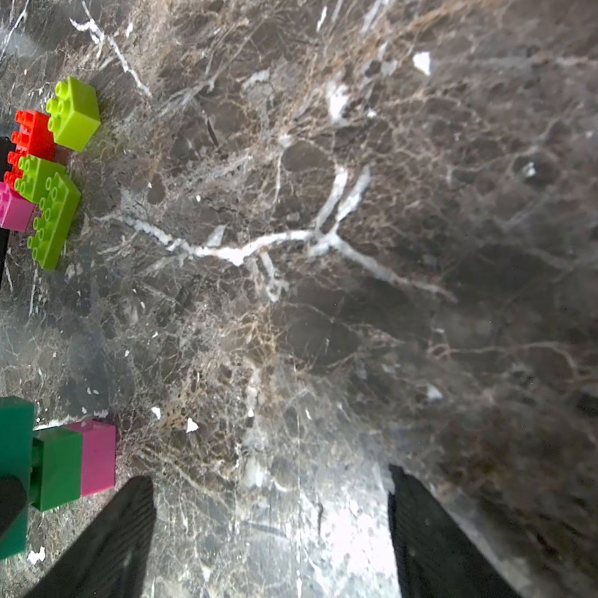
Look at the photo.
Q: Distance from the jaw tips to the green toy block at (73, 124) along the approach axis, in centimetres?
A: ~20.8 centimetres
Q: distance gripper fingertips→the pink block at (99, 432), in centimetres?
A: ~14.8 centimetres
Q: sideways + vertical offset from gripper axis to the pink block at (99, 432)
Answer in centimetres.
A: 9.6 centimetres left, 7.5 centimetres down
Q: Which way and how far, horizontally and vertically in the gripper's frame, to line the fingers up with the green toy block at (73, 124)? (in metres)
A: 0.137 metres left, 0.065 metres up
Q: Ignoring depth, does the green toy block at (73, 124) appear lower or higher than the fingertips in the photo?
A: higher
